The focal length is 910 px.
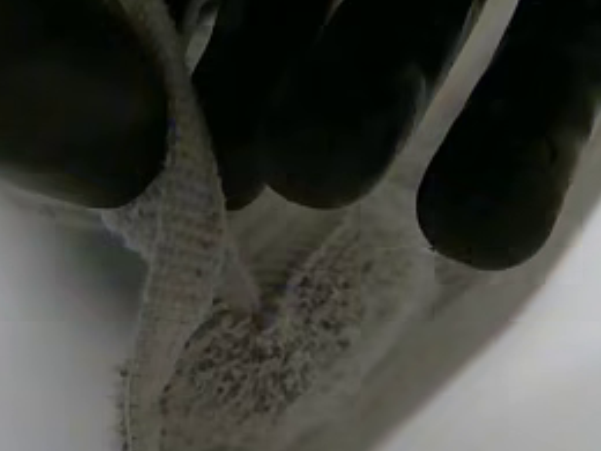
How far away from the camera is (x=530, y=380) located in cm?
29.0

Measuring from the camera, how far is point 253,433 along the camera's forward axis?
23.4 centimetres

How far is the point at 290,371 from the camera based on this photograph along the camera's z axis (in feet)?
0.81

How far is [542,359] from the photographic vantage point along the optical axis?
0.972 ft

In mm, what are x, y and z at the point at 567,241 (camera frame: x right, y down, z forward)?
(94, 6, 333)

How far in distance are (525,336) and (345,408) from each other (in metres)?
0.08

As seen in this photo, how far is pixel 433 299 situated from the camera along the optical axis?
11.26 inches

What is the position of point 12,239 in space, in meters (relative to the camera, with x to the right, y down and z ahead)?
(-0.073, 0.003, 0.225)

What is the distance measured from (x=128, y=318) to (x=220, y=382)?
3.0 cm

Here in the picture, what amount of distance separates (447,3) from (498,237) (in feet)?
0.10

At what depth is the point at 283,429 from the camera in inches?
9.41

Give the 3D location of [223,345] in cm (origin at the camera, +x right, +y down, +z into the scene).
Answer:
(-2.1, 3.2, 24.0)

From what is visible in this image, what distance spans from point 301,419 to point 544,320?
0.337 ft

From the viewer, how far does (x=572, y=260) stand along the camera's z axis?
0.33m

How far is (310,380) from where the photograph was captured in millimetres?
249

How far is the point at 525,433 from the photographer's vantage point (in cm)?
27.8

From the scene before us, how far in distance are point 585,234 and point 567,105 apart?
0.778 feet
